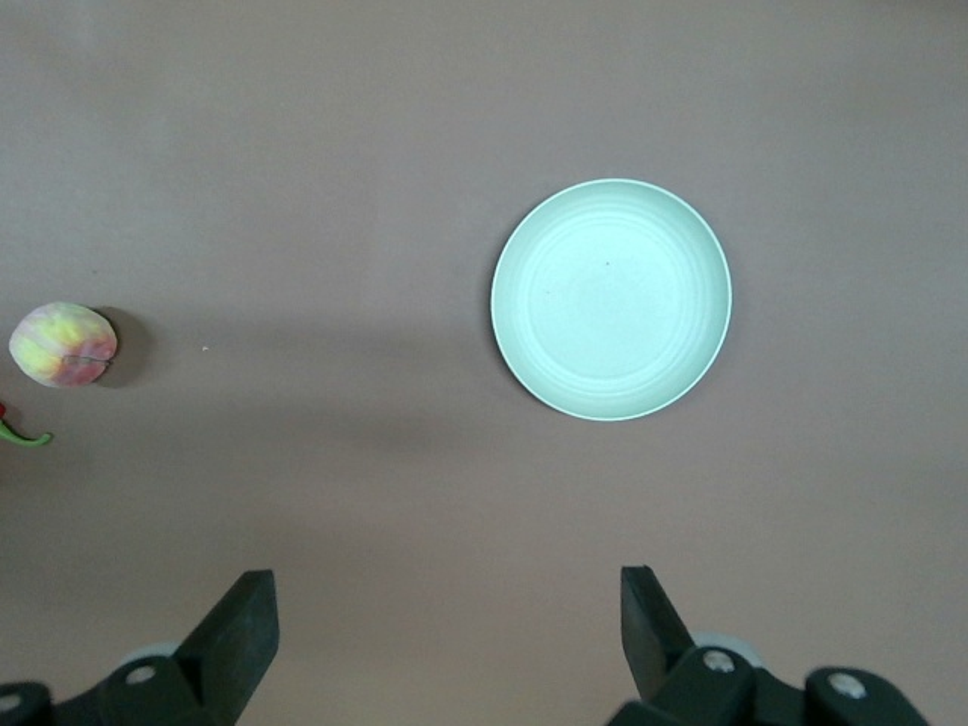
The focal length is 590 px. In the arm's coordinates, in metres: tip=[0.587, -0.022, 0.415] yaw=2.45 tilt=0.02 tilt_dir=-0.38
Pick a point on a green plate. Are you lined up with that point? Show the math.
Green plate: at (610, 300)
Spot straight below the gripper: (479, 375)
Gap right in the picture ≈ 0.126 m
Gap up in the picture ≈ 0.072 m
Picture right, in the arm's axes = (cos(yaw), sin(yaw)) = (cos(2.45), sin(2.45)) = (-0.770, 0.638)
Picture up, in the arm's axes = (-sin(yaw), cos(yaw)) = (-0.638, -0.770)
Move = gap right · picture right + gap up · picture up = 0.126 · (-0.770, 0.638) + 0.072 · (-0.638, -0.770) = (-0.143, 0.025) m
Target = tip + move = (0.587, -0.022) + (-0.143, 0.025) = (0.444, 0.003) m
Length of the move = √((-0.143)² + 0.025²) = 0.145 m
Lined up (within 0.02 m)? 0.145 ≥ 0.02, so no
